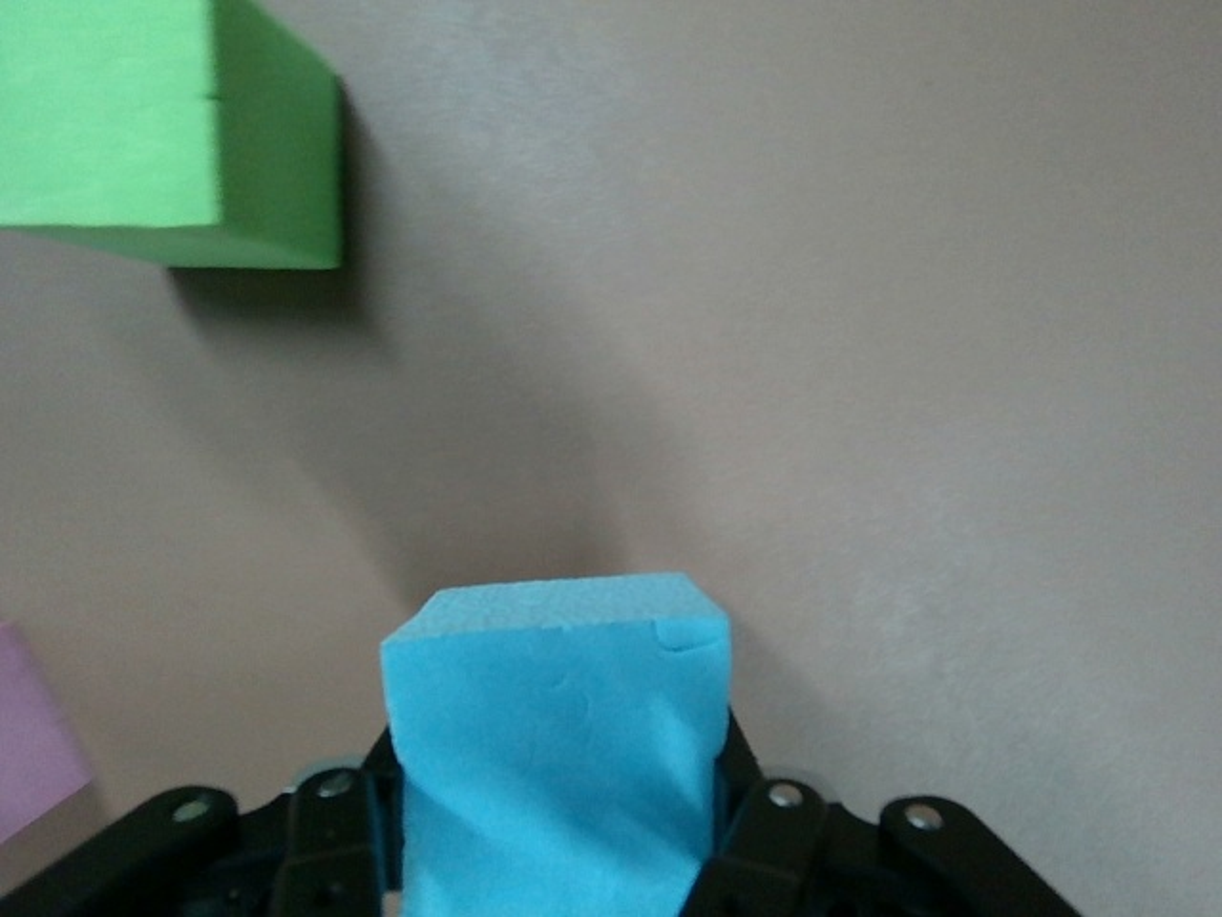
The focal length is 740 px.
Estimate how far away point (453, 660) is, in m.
0.121
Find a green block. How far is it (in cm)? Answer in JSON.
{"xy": [172, 125], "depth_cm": 16.8}
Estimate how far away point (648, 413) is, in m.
0.225
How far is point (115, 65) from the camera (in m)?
0.167
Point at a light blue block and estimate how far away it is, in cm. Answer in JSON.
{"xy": [558, 707], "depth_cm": 12.2}
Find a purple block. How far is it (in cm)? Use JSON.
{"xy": [44, 768], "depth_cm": 24.2}
